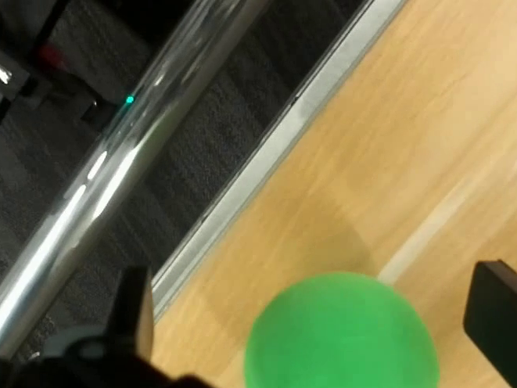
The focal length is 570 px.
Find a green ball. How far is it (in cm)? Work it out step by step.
Position in the image: (340, 352)
Endpoints: (246, 354), (431, 338)
Apparent size = √((431 - 246)² + (354 - 338)²) = 186 px
Real size ≈ 5.5 cm
Depth = focal length · real size / apparent size = 570 · 5.5 / 186 = 16.9 cm
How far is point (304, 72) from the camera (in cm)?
101.5
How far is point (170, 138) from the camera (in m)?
0.238
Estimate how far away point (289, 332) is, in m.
0.163
